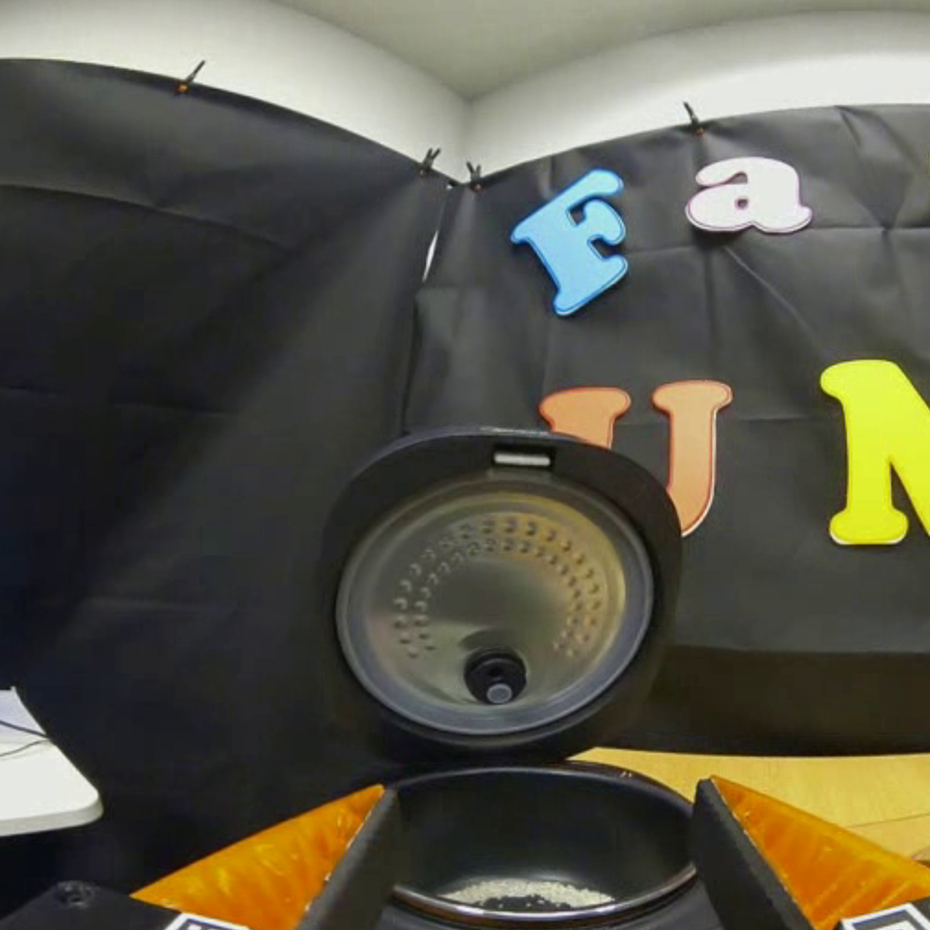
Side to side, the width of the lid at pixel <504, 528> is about 20.8 cm.
